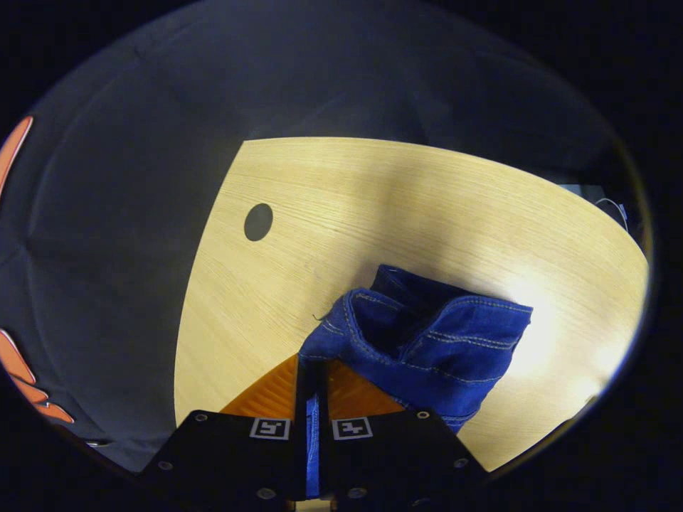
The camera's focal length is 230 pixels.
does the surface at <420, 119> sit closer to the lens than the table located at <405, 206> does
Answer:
No
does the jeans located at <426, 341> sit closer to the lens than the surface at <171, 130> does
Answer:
Yes
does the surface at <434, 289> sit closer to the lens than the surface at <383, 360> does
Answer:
No
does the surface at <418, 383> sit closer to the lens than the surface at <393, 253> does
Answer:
Yes
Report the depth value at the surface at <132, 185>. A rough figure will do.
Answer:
19cm
